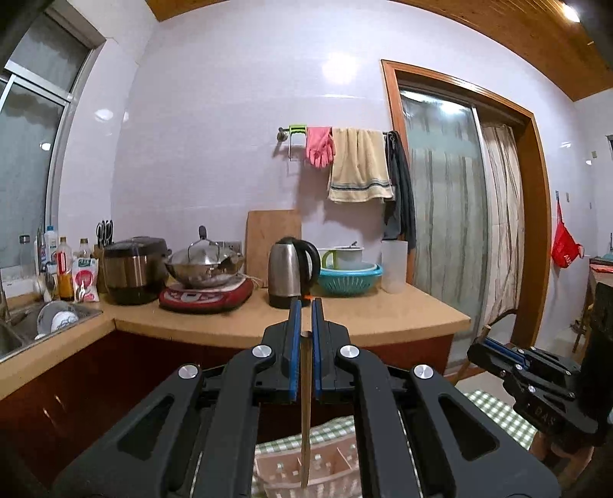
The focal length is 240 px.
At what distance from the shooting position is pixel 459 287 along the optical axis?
140.8 cm

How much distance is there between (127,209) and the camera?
1084 millimetres

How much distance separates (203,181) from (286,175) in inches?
16.78

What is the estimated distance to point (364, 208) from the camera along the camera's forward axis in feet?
3.643

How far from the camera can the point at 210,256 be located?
707mm

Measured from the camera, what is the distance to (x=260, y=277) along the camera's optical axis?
1058 millimetres

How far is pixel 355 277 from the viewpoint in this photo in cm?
83.3

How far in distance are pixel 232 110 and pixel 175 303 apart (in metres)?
0.995

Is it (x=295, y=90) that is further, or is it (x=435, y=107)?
(x=435, y=107)

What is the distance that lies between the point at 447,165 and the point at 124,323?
193.1 cm

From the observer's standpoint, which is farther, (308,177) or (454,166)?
(454,166)

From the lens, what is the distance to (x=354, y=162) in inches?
39.52

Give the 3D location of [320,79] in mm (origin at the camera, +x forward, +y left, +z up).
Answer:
(1064, -76, 927)

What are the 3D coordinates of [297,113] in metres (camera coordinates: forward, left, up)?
(1.075, 0.045, 0.686)

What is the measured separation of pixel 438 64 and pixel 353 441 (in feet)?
6.286

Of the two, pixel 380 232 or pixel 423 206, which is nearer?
pixel 380 232

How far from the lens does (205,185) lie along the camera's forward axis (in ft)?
3.573
